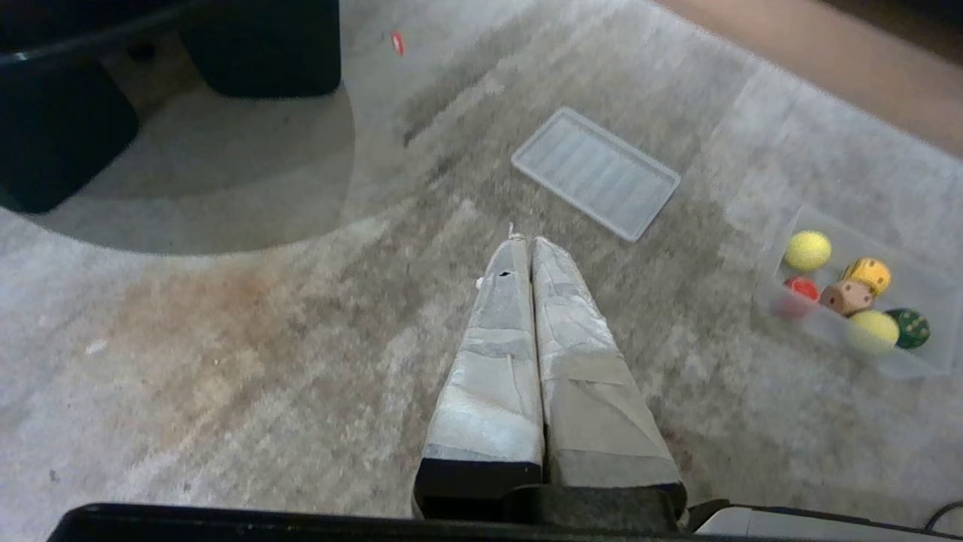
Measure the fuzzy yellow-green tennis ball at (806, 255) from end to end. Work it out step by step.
True span ≈ 7.0 cm
Edges: (802, 271), (815, 231)
Span in the image = √((815 − 802)² + (271 − 231)²) = 42 px
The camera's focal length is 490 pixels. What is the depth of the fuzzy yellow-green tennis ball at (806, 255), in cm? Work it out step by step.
Depth = focal length × true span ÷ span in the image = 490 × 7.0 ÷ 42 = 81.7 cm
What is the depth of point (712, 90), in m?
1.037
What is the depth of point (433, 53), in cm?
102.9
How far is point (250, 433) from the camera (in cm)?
66.6
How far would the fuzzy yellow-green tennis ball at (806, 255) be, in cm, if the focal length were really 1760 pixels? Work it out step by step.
Depth = focal length × true span ÷ span in the image = 1760 × 7.0 ÷ 42 = 293.3 cm
